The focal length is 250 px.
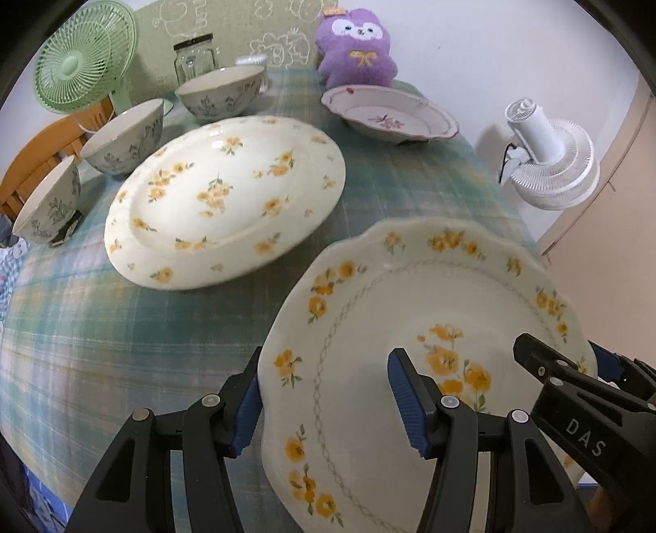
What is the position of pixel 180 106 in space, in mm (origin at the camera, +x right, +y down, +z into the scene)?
(-290, -346, 327)

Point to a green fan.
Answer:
[82,57]

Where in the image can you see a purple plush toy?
(356, 45)

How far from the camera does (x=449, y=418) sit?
0.067 metres

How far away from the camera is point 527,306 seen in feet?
0.466

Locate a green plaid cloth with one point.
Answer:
(123, 328)

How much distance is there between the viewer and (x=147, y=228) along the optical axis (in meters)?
0.157

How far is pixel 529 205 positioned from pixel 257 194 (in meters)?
1.067

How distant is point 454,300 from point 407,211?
0.087 m

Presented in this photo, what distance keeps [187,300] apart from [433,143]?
31.7cm

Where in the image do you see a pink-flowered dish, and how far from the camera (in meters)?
(389, 112), 0.288 meters

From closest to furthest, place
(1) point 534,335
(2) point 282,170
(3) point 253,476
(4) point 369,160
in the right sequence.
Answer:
(3) point 253,476
(1) point 534,335
(2) point 282,170
(4) point 369,160

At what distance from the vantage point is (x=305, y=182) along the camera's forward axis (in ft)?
0.554

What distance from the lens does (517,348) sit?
0.396 feet

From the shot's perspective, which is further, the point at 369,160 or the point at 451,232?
the point at 369,160

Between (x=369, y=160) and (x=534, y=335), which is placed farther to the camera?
(x=369, y=160)

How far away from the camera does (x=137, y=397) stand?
11.6 cm

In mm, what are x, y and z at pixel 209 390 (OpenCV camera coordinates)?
(-71, 61, 126)

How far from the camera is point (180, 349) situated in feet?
0.445

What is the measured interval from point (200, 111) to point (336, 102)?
17.5 cm

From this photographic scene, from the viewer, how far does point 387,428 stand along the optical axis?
0.376 feet

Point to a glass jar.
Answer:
[194,57]
